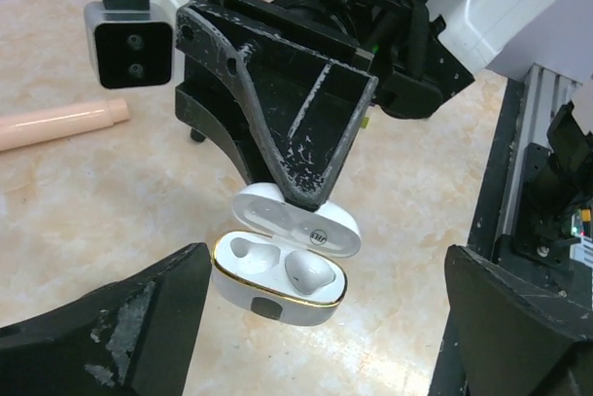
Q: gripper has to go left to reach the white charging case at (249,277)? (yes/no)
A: Yes
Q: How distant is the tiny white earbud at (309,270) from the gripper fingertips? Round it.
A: ~1 centimeter
